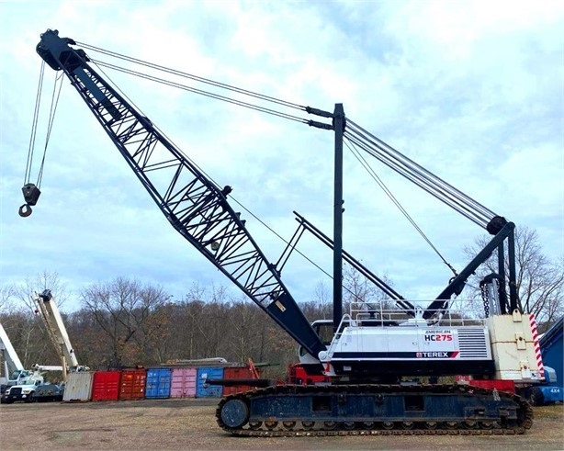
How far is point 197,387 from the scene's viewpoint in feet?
96.6

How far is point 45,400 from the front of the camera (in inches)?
1192

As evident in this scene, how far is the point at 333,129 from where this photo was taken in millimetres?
14578

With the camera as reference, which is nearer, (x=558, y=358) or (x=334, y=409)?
(x=334, y=409)

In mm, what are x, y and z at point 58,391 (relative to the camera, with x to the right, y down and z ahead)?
(-13862, 10304, 30422)

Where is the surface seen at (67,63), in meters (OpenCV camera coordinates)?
(-6.77, -5.10, 15.49)

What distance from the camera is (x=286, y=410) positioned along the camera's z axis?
11.2 metres

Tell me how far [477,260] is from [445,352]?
3.02 meters

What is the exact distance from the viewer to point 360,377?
12.0 metres

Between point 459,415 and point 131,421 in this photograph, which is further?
point 131,421

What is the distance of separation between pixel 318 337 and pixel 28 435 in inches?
295

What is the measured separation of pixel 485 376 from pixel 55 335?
86.7ft

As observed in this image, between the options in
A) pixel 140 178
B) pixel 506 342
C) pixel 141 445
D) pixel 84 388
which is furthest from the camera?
pixel 84 388

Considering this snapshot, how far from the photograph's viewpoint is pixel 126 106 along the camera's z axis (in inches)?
595

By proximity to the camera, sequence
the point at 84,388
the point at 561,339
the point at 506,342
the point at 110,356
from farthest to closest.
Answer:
1. the point at 110,356
2. the point at 84,388
3. the point at 561,339
4. the point at 506,342

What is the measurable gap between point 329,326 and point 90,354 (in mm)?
43396

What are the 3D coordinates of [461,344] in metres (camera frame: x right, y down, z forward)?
(4.30, 2.86, 11.74)

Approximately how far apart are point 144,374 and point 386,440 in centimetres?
2274

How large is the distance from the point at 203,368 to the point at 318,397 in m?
19.6

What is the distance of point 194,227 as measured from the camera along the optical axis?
14.4 meters

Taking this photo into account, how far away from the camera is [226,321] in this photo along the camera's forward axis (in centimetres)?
5125

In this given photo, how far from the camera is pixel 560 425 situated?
12305mm
